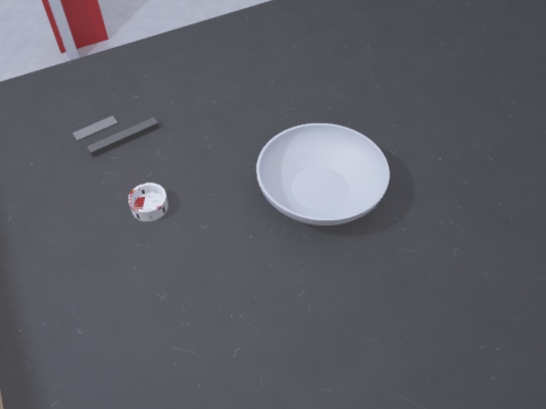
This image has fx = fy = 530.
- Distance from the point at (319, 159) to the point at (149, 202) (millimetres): 277mm
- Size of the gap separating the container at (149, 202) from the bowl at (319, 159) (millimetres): 140mm
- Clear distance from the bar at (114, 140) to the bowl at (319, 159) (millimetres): 210mm
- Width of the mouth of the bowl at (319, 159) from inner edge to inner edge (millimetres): 185mm
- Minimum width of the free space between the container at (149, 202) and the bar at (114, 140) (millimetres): 121mm
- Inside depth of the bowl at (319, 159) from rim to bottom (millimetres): 45mm
